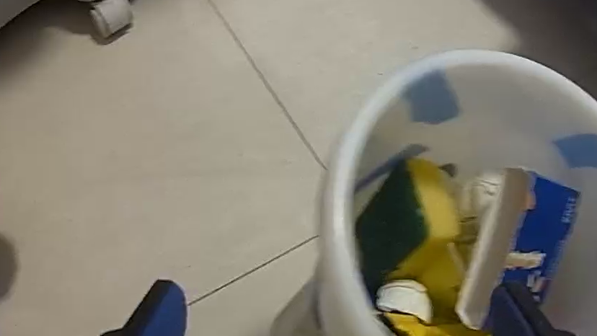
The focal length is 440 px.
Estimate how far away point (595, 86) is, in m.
0.66
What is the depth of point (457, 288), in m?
0.29
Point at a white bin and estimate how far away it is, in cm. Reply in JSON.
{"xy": [469, 109], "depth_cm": 24.5}
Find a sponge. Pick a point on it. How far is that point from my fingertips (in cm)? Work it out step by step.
Where the fingertips would meet: pixel (336, 286), depth ≈ 13.1 cm
Sponge: pixel (409, 223), depth ≈ 27.0 cm
Ahead = object depth - fingertip depth = 27.0 - 13.1 = 13.9 cm
Right of the fingertips ≈ 4.5 cm
Down from the fingertips ≈ -0.3 cm
Total distance = √(ahead² + right² + down²) = √(13.9² + 4.5² + (-0.3)²) = 14.6 cm
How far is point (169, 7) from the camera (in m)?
0.62
